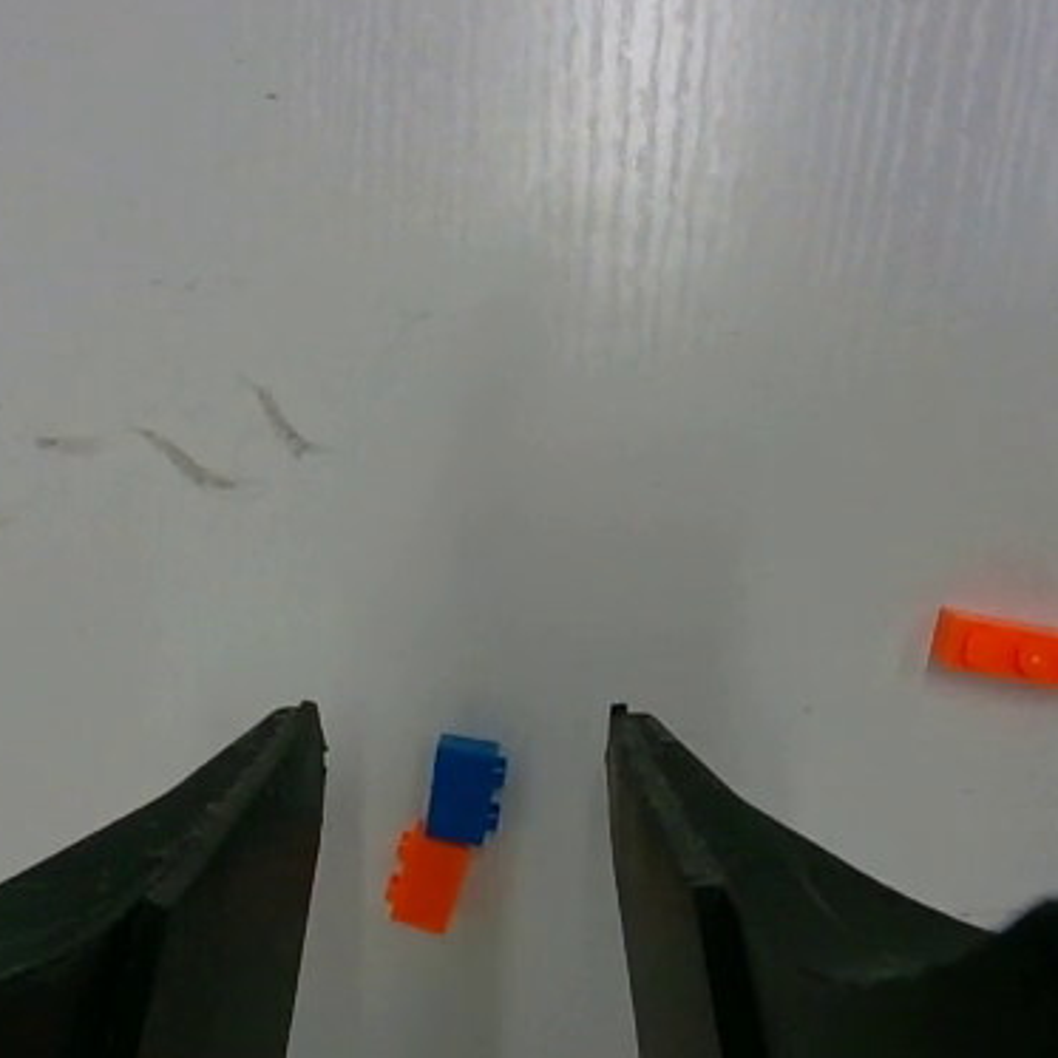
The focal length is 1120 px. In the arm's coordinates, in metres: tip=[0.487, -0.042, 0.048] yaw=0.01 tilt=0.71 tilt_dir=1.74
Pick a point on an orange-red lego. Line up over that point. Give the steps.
Orange-red lego: pixel (1002, 648)
Where the gripper would land: (500, 683)
Offset right in the picture ≈ 0.079 m
Offset up in the picture ≈ 0.007 m
Picture right, in the arm's axes = (cos(yaw), sin(yaw)) = (cos(0.01), sin(0.01)) = (1.000, 0.010)
Picture up, in the arm's axes = (-sin(yaw), cos(yaw)) = (-0.010, 1.000)
Move = offset right × picture right + offset up × picture up = 0.079 × (1.000, 0.010) + 0.007 × (-0.010, 1.000) = (0.079, 0.008) m
Goal = tip + move = (0.487, -0.042) + (0.079, 0.008) = (0.566, -0.034) m
Length of the move = √(0.079² + 0.008²) = 0.079 m
Already lined up (within 0.02 m)? 0.079 ≥ 0.02, so no
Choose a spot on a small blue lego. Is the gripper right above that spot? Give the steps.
Small blue lego: pixel (466, 767)
Where the gripper would land: (500, 683)
Offset right in the picture ≈ -0.004 m
Offset up in the picture ≈ -0.013 m
Picture right, in the arm's axes = (cos(yaw), sin(yaw)) = (cos(0.01), sin(0.01)) = (1.000, 0.010)
Picture up, in the arm's axes = (-sin(yaw), cos(yaw)) = (-0.010, 1.000)
Move = offset right × picture right + offset up × picture up = -0.004 × (1.000, 0.010) + (-0.013) × (-0.010, 1.000) = (-0.004, -0.013) m
Goal = tip + move = (0.487, -0.042) + (-0.004, -0.013) = (0.483, -0.055) m
Length of the move = √((-0.004)² + (-0.013)²) = 0.014 m
Lined up (within 0.02 m)? 0.014 < 0.02, so yes
